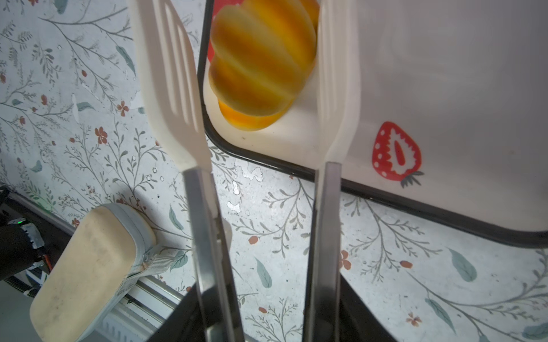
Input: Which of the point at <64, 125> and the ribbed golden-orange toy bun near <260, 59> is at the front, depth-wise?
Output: ribbed golden-orange toy bun near <260, 59>
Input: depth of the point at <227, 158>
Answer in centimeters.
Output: 17.6
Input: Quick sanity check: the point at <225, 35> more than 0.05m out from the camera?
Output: Yes.
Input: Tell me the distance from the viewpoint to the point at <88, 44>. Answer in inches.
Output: 7.9
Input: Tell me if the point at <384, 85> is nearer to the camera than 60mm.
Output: No.
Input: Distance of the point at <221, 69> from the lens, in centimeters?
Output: 11.3
